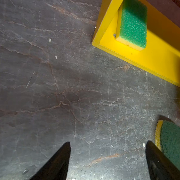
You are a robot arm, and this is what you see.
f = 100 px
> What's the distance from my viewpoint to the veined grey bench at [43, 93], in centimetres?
~17.0 cm.
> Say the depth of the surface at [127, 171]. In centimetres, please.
~17.9 cm.
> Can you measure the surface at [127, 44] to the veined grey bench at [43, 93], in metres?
~0.185 m.
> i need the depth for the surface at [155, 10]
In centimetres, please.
~26.8 cm.
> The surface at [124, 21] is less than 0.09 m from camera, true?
No.
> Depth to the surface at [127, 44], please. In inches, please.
~8.3 in.
